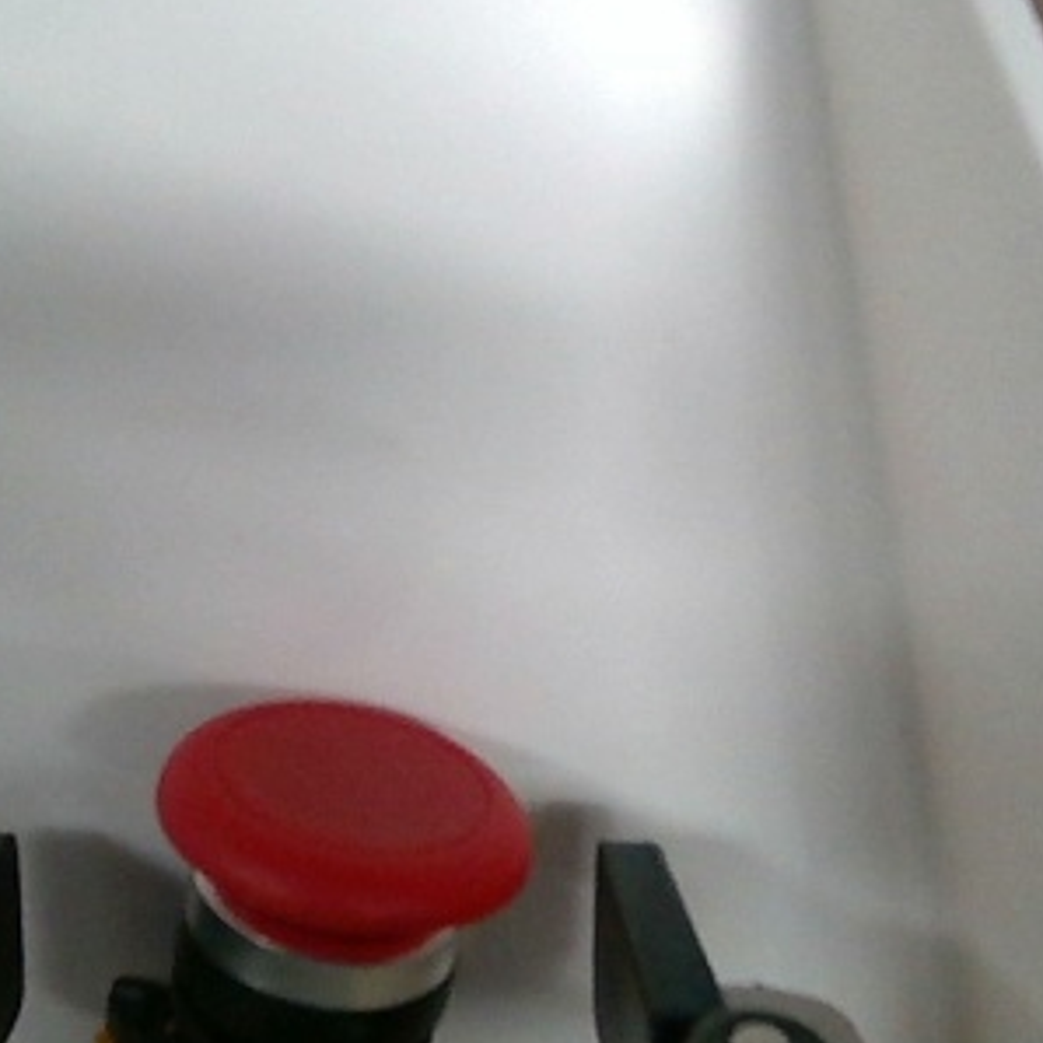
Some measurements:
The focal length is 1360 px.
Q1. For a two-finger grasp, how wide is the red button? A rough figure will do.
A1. Approximately 4 cm.

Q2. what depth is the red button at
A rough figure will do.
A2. Approximately 14 cm.

